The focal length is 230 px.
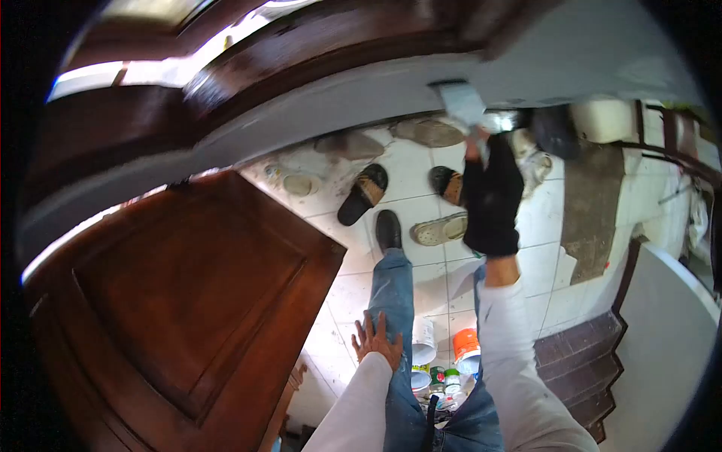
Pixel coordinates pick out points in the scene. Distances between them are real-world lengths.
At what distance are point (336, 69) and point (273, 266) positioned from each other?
0.504 meters

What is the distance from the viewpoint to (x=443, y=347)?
130.9 centimetres

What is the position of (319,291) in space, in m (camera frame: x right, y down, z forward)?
(-0.156, 0.145, 0.618)

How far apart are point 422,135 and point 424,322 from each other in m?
0.844

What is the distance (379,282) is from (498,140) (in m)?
0.693

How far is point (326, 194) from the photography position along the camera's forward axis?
89.7 centimetres

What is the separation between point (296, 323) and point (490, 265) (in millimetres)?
414

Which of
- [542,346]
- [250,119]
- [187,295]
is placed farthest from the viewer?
[542,346]

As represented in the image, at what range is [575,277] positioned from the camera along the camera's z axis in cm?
91.8

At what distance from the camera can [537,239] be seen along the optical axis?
0.847m

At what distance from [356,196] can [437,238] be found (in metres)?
0.353

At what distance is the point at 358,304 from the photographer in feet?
3.738

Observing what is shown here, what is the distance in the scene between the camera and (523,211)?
2.677 feet

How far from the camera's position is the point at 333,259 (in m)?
0.779

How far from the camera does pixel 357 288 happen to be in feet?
3.639

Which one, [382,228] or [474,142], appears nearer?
[474,142]

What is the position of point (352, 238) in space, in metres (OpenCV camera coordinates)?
(-0.098, -0.002, 0.999)

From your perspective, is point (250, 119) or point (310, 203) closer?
point (250, 119)

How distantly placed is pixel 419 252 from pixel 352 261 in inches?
12.29

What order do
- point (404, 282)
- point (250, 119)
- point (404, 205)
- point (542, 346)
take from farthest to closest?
point (542, 346)
point (404, 205)
point (404, 282)
point (250, 119)

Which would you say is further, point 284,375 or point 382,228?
point 382,228

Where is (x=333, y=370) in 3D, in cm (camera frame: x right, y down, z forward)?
(-28.8, 90.9, 139.8)

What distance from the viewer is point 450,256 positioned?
96.3 cm
